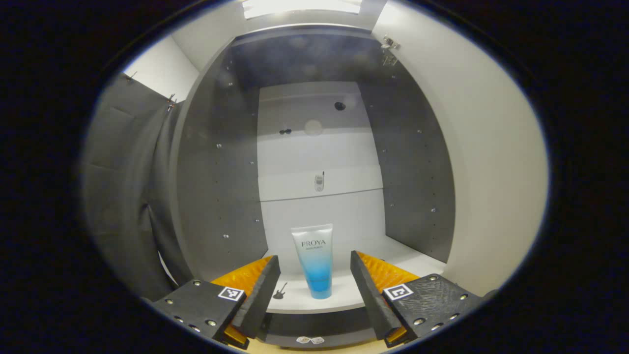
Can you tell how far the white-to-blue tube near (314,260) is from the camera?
~0.181 m

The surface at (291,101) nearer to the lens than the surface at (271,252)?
nope

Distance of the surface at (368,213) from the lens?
~0.449 m

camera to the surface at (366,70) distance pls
~0.376 m

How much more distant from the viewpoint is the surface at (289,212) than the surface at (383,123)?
~0.067 m

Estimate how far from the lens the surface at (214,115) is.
~0.211 m

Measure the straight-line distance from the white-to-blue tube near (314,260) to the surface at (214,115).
~0.301 m

